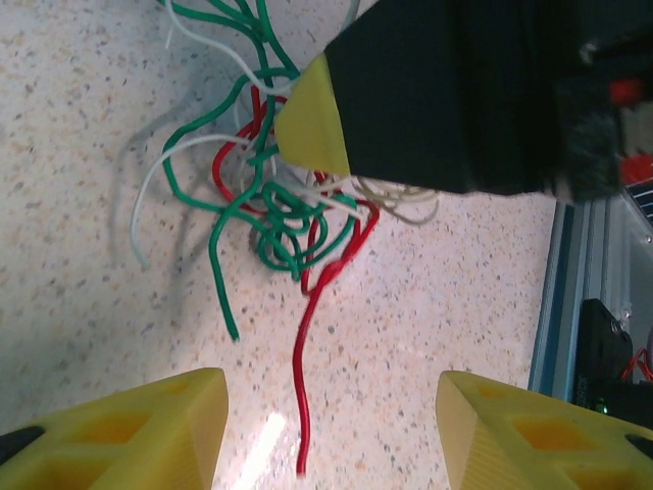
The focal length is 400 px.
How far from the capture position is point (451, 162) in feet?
0.332

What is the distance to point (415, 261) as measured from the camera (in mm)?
232

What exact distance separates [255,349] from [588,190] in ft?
0.425

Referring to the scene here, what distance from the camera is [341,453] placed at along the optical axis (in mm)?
173

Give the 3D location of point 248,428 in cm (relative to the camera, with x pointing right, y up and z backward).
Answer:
(-3.0, -7.1, -15.3)

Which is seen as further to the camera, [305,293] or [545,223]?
[545,223]

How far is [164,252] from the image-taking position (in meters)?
0.153

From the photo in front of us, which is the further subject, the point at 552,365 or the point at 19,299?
the point at 552,365

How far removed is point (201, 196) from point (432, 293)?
141 millimetres

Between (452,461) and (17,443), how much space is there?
7.9cm

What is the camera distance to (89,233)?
0.457 ft

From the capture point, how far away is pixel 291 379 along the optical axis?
6.64 inches

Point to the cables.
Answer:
(281, 240)

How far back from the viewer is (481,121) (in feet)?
0.327

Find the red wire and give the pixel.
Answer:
(298, 388)

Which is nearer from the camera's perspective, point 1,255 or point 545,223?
point 1,255

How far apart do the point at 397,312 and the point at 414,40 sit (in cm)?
14.6

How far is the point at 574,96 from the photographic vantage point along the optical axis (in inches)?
2.89

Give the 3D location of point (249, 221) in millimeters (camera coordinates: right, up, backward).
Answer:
(-33, 10, -171)
